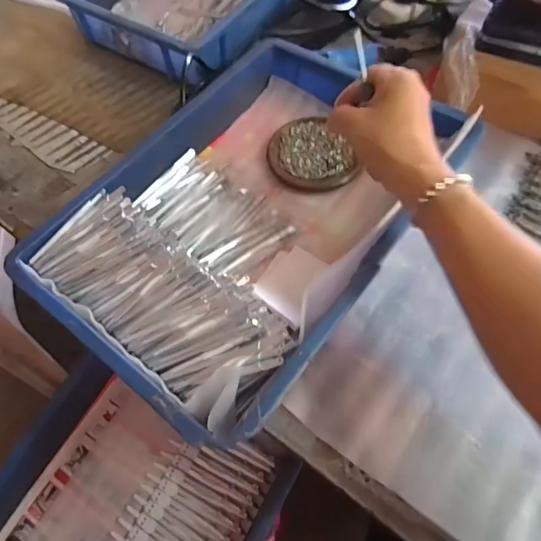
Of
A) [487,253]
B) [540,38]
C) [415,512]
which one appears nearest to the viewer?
[487,253]

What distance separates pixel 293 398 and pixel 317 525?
63.7 cm

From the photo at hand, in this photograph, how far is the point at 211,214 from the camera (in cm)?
48.9

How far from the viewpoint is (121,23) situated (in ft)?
2.05

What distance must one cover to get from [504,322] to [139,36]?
1.961 ft

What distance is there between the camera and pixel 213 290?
38.6 cm

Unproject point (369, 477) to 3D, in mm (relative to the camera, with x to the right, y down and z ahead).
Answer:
(82, 176, 380)

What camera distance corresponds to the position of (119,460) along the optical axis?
529mm

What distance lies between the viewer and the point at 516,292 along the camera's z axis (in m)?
0.29

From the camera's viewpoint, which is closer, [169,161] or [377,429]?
[377,429]

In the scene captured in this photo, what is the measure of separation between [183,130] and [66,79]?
304 mm

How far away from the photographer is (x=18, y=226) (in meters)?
0.51

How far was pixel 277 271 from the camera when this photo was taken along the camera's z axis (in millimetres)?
472

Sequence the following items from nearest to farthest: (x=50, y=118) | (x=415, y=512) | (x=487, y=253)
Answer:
(x=487, y=253), (x=415, y=512), (x=50, y=118)

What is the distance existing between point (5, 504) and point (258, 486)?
30.8 centimetres

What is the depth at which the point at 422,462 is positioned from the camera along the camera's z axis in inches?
14.87

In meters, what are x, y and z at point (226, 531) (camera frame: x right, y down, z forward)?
(-0.052, 0.301, 0.491)

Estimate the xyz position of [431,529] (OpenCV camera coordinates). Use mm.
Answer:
(125, 206, 359)

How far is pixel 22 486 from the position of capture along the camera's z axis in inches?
19.78

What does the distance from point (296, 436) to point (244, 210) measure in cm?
24.5

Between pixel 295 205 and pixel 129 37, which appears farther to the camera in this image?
pixel 129 37

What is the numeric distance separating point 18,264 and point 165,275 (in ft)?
0.47
